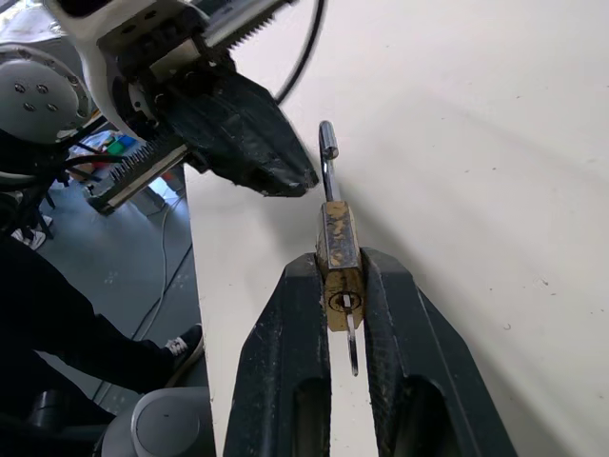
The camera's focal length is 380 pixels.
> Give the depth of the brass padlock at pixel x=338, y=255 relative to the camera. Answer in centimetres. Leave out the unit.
9.0
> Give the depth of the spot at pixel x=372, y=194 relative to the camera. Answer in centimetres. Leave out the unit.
22.6
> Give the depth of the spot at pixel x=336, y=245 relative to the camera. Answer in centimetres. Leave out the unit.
9.3
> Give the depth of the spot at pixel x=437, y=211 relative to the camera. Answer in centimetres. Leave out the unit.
19.7
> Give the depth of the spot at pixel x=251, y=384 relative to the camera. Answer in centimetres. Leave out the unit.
6.0
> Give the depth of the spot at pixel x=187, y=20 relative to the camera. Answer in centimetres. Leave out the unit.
13.1
